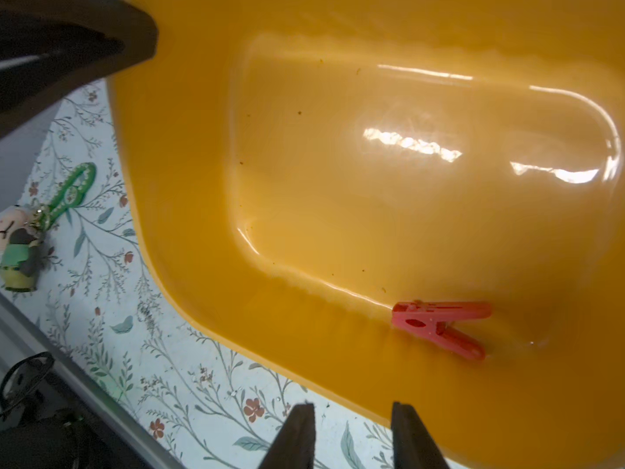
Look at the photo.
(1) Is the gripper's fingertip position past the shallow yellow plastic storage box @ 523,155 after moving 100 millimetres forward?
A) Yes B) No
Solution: A
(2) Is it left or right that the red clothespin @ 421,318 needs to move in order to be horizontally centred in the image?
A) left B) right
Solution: A
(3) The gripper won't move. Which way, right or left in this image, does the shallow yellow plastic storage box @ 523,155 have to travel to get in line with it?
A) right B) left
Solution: B
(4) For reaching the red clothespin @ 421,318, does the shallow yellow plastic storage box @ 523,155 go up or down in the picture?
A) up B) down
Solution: B
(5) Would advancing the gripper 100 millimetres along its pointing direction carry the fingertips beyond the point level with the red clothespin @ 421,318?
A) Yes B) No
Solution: A
